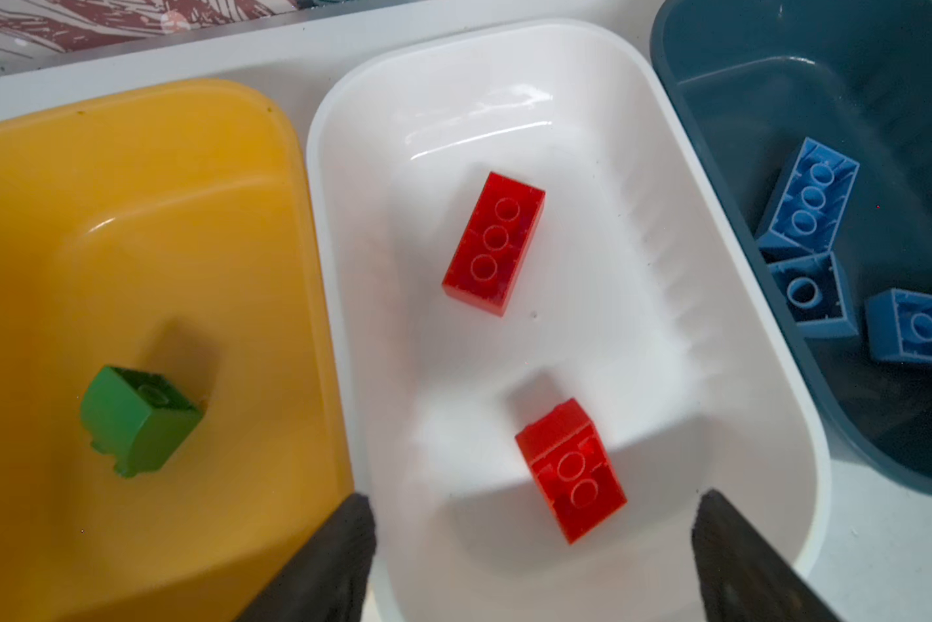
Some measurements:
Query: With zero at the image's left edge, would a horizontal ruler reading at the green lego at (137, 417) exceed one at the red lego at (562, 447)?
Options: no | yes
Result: no
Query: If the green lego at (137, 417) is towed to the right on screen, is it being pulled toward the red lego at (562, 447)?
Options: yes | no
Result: yes
